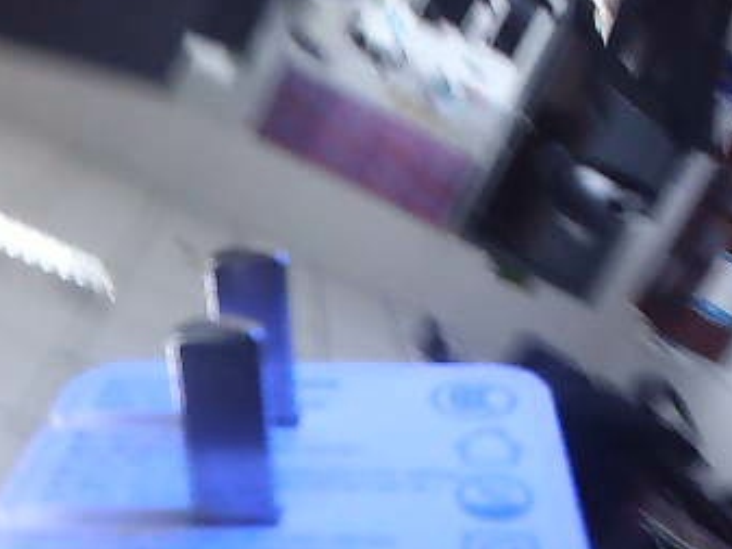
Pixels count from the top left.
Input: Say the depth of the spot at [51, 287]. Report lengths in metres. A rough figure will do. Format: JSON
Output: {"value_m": 4.4}
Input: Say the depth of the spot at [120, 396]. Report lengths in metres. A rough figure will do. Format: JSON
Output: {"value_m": 0.1}
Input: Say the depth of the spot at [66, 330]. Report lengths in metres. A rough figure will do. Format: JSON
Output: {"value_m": 4.1}
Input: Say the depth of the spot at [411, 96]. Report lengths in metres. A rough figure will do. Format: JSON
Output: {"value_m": 5.9}
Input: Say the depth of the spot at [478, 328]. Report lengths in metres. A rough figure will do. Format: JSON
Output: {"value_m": 6.5}
